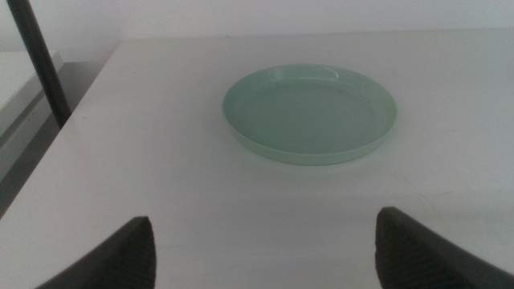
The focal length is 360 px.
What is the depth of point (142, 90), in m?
0.471
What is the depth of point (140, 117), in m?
0.419
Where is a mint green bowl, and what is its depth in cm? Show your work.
Position in the image: (309, 111)
Edge pixels: (225, 114), (396, 114)
Span in the image = 396 - 225 = 171 px
Physical span: about 18.3 cm
Distance = focal length * physical span / span in the image = 360 * 18.3 / 171 = 38.5 cm
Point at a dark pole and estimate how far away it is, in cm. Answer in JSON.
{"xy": [50, 83], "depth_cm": 39.8}
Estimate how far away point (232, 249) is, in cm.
27.1
